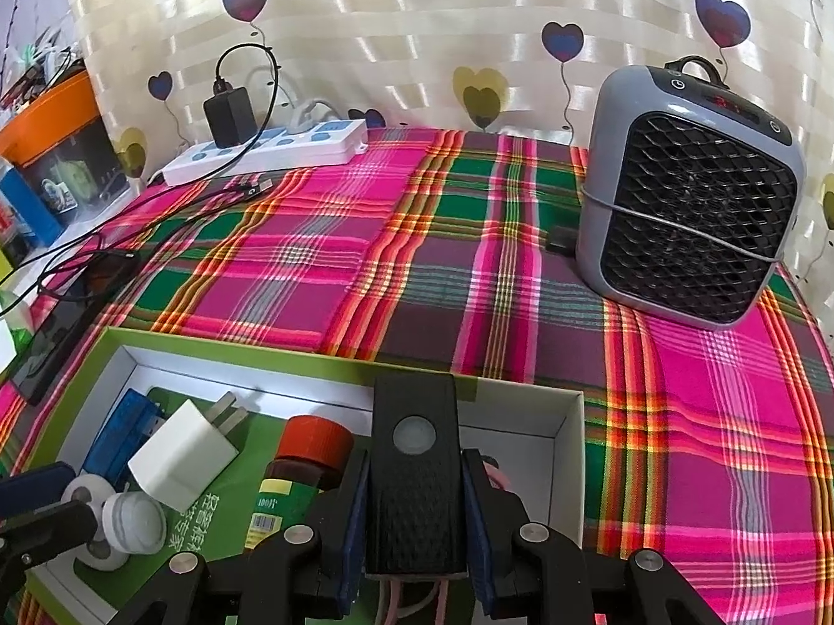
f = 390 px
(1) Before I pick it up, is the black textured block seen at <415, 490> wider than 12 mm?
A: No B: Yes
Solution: B
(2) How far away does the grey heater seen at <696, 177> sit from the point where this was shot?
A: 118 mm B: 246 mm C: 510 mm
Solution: A
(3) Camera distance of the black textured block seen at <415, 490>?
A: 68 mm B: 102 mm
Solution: B
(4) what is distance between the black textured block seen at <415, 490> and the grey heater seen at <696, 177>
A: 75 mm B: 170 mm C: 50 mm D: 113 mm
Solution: B
